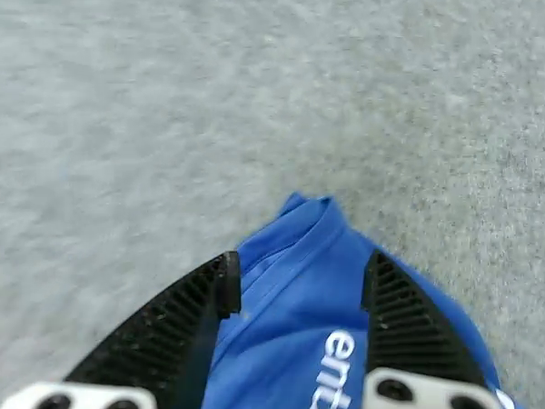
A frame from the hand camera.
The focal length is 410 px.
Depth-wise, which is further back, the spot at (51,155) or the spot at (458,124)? the spot at (458,124)
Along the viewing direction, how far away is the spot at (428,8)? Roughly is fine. about 12 inches
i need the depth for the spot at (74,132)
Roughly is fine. about 9 inches
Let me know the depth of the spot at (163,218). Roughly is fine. about 9 inches
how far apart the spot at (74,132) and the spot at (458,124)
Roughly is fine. about 10 inches
